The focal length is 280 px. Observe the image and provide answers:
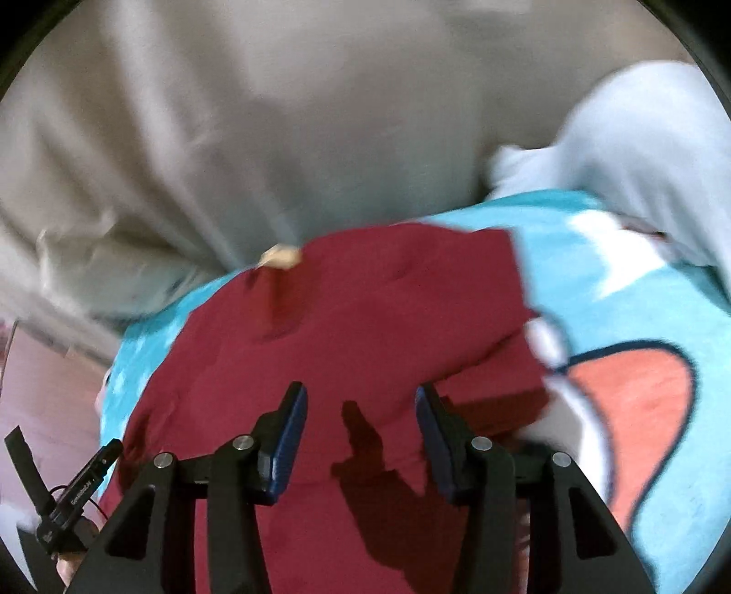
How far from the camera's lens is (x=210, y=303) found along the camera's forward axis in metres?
0.343

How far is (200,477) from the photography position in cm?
6.3

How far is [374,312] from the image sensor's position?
18.6 cm

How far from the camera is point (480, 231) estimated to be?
22.4cm

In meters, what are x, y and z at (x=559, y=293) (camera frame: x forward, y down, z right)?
(0.186, -0.016, 0.159)

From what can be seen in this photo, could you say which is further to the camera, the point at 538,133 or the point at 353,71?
the point at 538,133

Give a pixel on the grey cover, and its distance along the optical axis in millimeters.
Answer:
[228, 136], 217 millimeters

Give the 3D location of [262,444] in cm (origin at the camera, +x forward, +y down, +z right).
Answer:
(7.6, 4.0, -3.1)

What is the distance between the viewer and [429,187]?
0.285m

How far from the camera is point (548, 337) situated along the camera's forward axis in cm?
17.7

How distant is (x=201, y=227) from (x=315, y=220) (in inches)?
6.65

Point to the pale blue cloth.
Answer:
(639, 136)

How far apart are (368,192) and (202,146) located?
0.195 metres

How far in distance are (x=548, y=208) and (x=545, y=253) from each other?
0.056 m

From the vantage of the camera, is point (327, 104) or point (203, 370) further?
point (203, 370)

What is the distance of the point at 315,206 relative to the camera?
31.7 centimetres

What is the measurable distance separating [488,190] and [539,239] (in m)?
0.108

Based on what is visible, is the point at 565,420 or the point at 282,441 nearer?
the point at 282,441

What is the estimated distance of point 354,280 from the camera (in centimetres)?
25.4
